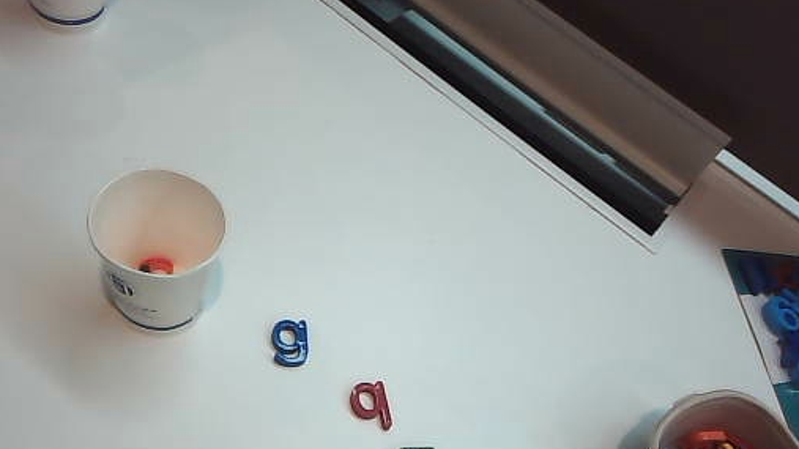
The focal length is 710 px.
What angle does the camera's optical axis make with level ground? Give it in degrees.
49
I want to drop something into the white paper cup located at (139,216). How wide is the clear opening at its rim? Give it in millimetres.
67
